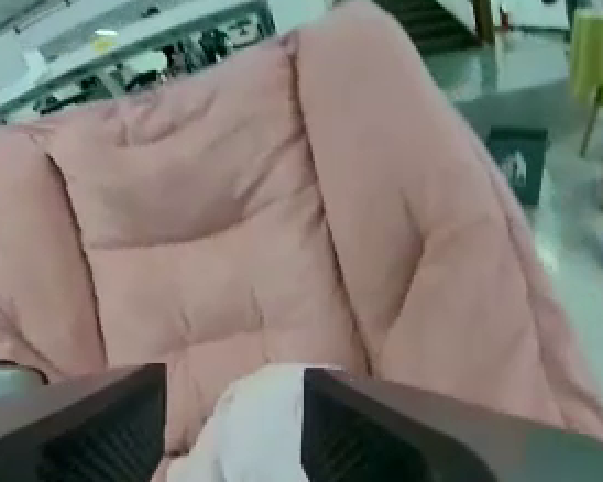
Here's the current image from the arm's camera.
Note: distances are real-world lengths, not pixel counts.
1. Please compute the straight-line distance between pixel (251,370) and pixel (522,386). Reply in plain English.
Roughly 28.8 centimetres in a straight line.
2. Looking at this photo, what's the depth of pixel (533,392)? Reply in plain English.
Somewhere near 21.6 centimetres.
3. What is the distance between the camera and pixel (97,157)? Reply in plain English.
Looks like 36.8 centimetres.
4. Distance of pixel (203,157) relative to pixel (533,392)? Reply in plain English.
Roughly 39.0 centimetres in a straight line.
5. Estimate the distance between the camera and pixel (522,386). Reply in plain English.
That's 21.8 centimetres.
6. Is the distance from the camera to pixel (535,366) smaller than the distance from the camera to pixel (144,172)? Return a boolean.
true
7. What's the distance from my viewpoint to pixel (251,370)? Reply in plain English.
About 39.5 centimetres from the camera.
